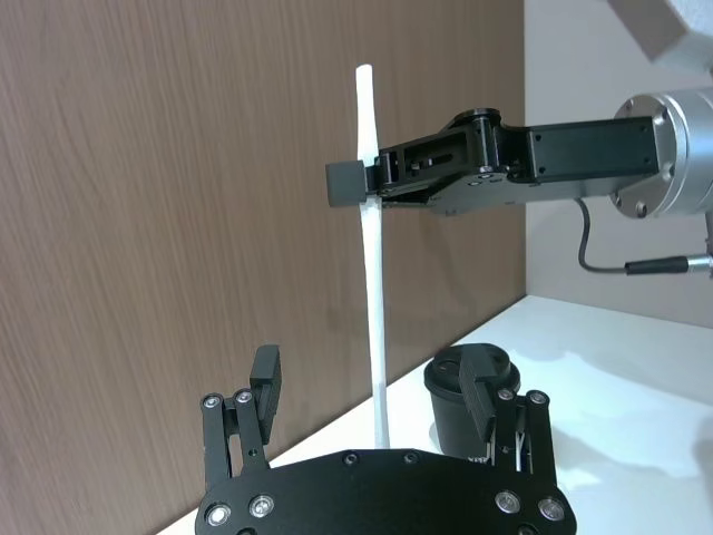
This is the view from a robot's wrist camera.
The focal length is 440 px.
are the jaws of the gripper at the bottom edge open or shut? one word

open

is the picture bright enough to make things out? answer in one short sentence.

yes, the scene is brightly lit and easy to make out.

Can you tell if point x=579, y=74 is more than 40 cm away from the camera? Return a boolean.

true

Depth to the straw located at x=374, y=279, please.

It's 21.3 cm away.

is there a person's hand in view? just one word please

no

